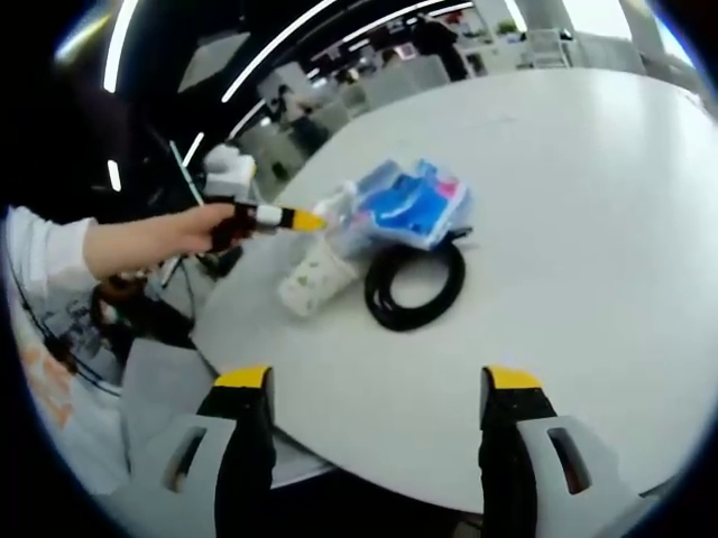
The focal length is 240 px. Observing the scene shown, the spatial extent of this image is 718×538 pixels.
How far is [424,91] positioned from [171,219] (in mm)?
1144

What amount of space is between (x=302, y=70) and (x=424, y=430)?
458.8cm

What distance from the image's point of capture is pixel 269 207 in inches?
11.05

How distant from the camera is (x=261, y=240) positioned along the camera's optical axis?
55.8 centimetres

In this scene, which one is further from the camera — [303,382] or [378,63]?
[378,63]

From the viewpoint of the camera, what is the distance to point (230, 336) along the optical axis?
1.156 feet

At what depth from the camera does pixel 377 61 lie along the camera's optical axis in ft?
7.944

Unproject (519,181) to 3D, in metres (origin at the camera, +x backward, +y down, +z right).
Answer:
(-0.249, -0.104, 0.189)

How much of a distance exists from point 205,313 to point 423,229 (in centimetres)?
55.9

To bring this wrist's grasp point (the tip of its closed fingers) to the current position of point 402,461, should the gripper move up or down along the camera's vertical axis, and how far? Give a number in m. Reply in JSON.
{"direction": "down", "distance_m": 0.093}

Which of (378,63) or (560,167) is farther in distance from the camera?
(378,63)

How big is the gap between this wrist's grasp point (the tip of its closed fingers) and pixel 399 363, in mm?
70

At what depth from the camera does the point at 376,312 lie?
0.227 meters

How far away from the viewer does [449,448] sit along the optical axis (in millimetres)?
122

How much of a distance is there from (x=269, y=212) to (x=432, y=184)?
0.206m

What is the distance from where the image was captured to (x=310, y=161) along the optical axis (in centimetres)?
84.8

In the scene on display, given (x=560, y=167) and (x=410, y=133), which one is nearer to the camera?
(x=560, y=167)

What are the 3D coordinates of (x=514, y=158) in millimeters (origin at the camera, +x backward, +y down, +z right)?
(-281, -153, 209)

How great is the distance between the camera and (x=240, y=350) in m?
0.313

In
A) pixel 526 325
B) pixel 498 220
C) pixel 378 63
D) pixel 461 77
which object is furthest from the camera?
pixel 378 63

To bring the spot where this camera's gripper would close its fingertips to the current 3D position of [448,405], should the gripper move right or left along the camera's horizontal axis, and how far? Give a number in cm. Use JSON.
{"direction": "right", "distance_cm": 4.5}

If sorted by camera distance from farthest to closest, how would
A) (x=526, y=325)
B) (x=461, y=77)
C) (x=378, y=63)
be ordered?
(x=378, y=63) → (x=461, y=77) → (x=526, y=325)

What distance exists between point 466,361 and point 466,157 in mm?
315

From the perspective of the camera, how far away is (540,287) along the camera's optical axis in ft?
0.538

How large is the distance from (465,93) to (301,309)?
79.2cm

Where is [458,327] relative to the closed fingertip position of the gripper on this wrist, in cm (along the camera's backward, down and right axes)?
(-5.6, -0.1, 6.0)

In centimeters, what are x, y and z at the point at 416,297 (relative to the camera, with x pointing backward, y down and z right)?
(-22.5, 3.4, 4.3)
